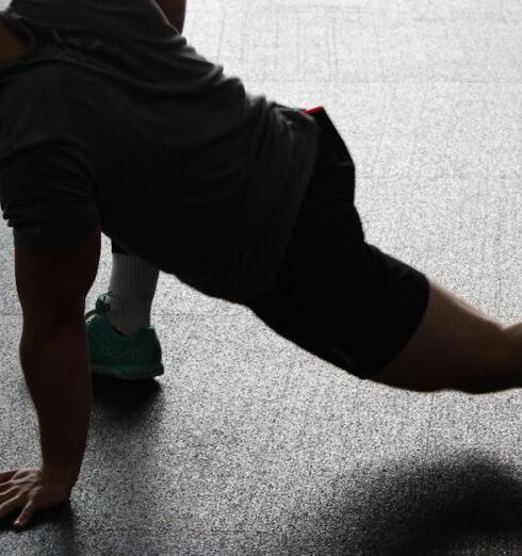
Query: Please report the distance between the lens and pixel 71,272.
(a) 28.41 metres (b) 13.17 metres (c) 2.83 metres (d) 6.10 metres
Result: (c)
Query: Measure how far the white sock seen at 131,293 and the teal sneaker seen at 120,347 are from each other.
(a) 0.02 metres (b) 0.03 metres (c) 0.06 metres (d) 0.11 metres
Result: (d)
Query: Is the black shorts seen at 341,275 nearer than 4.6 metres to the camera or not?
(a) No (b) Yes
Result: (b)
Query: Give the depth of the white sock seen at 131,293 relative to the camera.
(a) 11.99 metres (b) 6.47 metres (c) 3.49 metres
Result: (c)
Query: distance camera the teal sneaker seen at 120,347
(a) 3.53 metres (b) 7.47 metres
Result: (a)
Query: So how far away from us is pixel 17,408 in this picture?
(a) 0.80 metres (b) 1.67 metres (c) 3.48 metres (d) 0.39 metres
Result: (c)
